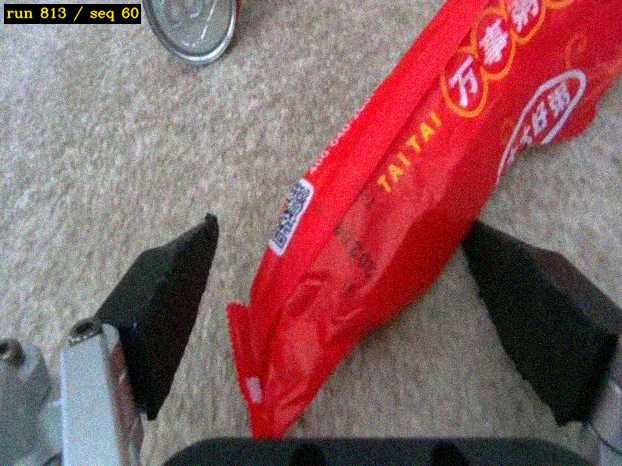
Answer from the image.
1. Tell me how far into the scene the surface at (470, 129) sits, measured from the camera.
9.7 cm
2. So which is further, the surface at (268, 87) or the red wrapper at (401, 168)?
the surface at (268, 87)
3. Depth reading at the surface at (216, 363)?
11.9 cm
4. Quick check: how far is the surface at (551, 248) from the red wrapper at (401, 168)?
6.3 cm
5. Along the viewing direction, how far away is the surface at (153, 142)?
17.4 cm
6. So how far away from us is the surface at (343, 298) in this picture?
9.2 cm
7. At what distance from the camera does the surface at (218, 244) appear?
14.0 cm
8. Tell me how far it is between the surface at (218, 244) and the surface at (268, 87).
7.3 cm
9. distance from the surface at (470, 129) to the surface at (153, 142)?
15.9 cm
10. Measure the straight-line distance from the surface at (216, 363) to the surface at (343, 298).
5.8 cm
